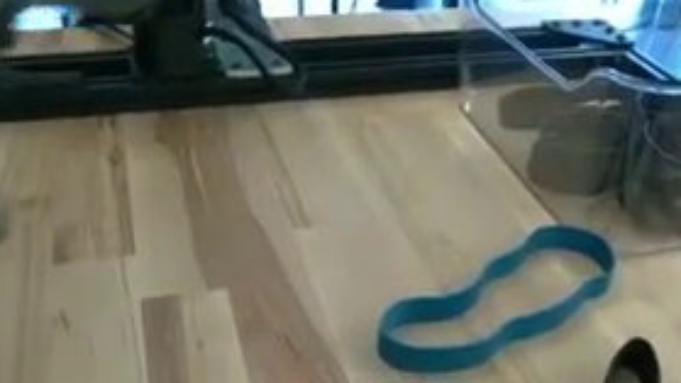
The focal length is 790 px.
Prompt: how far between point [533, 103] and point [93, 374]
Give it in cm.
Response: 30.3 cm

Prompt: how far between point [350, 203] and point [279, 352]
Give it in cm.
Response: 14.1 cm

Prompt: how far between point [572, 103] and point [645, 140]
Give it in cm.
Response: 4.7 cm

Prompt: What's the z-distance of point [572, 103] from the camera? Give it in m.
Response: 0.450 m

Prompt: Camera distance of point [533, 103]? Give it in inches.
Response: 19.5 in

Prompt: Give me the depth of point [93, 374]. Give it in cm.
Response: 34.8 cm

